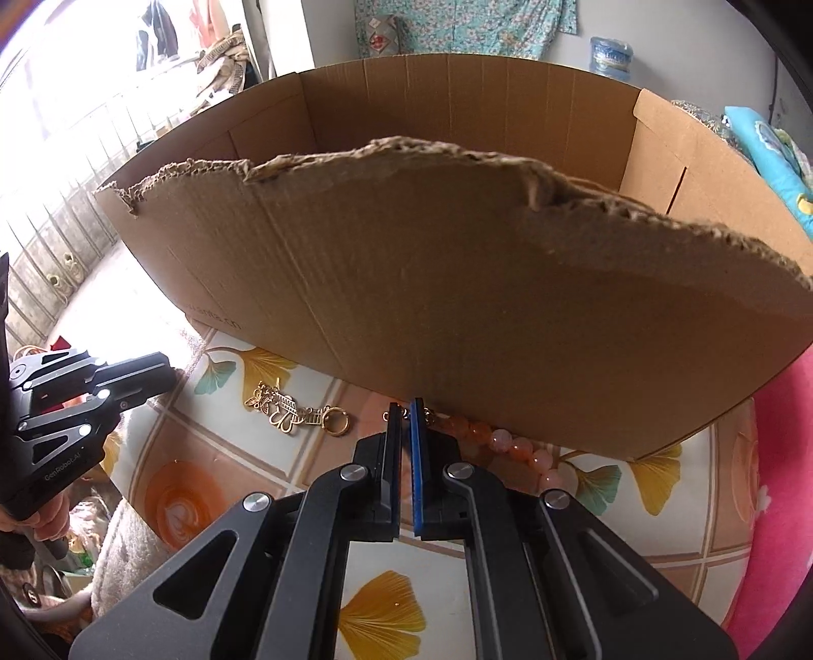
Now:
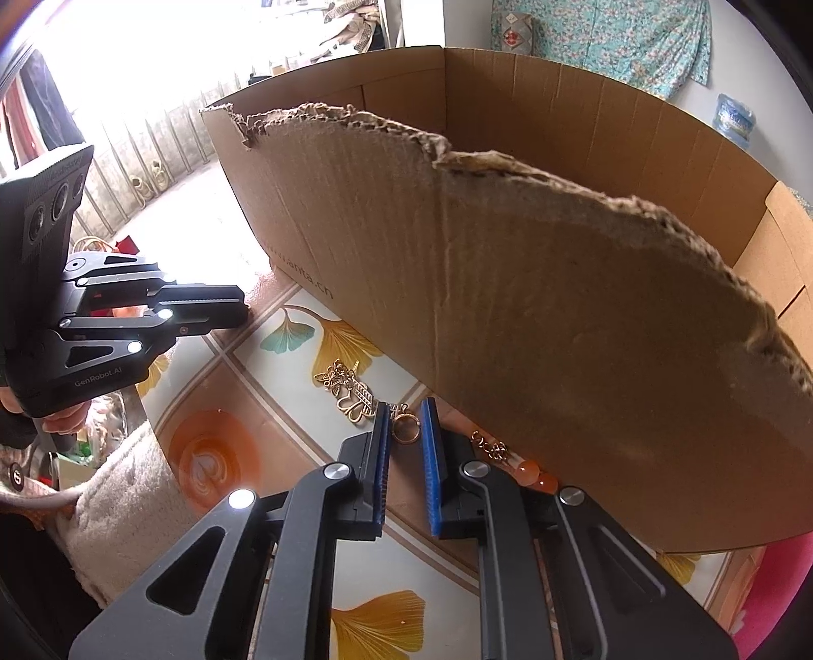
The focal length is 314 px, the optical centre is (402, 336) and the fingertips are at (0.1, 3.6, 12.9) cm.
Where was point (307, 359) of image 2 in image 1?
[236, 390]
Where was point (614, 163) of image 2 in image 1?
[476, 128]
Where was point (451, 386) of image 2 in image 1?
[355, 368]
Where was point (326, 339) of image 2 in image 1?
[247, 368]
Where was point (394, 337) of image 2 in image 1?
[296, 343]
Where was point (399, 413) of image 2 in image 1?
[324, 411]
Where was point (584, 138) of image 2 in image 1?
[443, 115]
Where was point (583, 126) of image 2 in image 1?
[438, 104]
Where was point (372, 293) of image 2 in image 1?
[260, 311]
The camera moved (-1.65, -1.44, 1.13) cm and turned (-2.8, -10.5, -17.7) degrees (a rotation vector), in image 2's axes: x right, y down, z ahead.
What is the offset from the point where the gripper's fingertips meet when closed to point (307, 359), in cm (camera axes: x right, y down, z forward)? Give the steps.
In image 1: (236, 390)
Lens distortion: significant, but it mostly cancels in the depth
Without the rotation = (236, 390) rotated by (2.8, 10.5, 17.7) degrees = (298, 331)
Shift in y = 331 - 359 = -28 px
Pixels from centre = 331 - 336 = -5 px
Depth = (focal length × move down - pixels from centre × move ahead) / shift = (314 × (-1.44) - (-5) × 1.13) / (-28) = (-452.16 - (-5.65)) / (-28) = -446.51 / (-28) = 15.9 cm
Right of the camera = (x - centre x) × depth / focal length = (307 - 402) × 15.9 / 314 = -4.8 cm
Down from the camera = (y - centre y) × depth / focal length = (359 - 336) × 15.9 / 314 = 1.2 cm
Offset = (right, down, depth) - fingertips = (-4.8, 1.2, 15.9) - (0.1, 3.6, 12.9) = (-4.9, -2.4, 3.0) cm
Between the fingers? no
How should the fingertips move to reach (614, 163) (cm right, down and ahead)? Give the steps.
In image 1: (476, 128)
Lens distortion: too large to triangulate
Estimated depth ≈ 17.6 cm
Right of the camera ≈ 16.7 cm
Down from the camera ≈ -13.6 cm
Offset = (right, down, depth) - fingertips = (16.7, -13.6, 17.6) - (0.1, 3.6, 12.9) = (16.6, -17.2, 4.7) cm
Between the fingers? no
